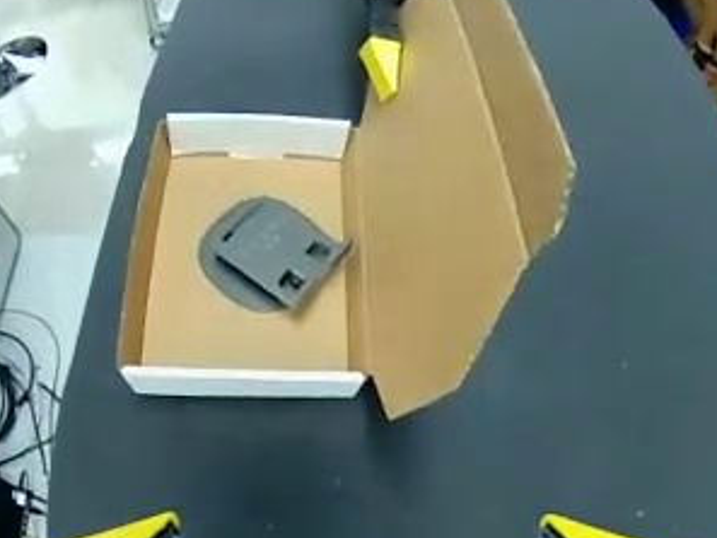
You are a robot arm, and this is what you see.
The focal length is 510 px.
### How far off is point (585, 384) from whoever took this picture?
0.34 meters

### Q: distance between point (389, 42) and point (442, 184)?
0.14 meters

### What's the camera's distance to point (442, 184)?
0.23 meters

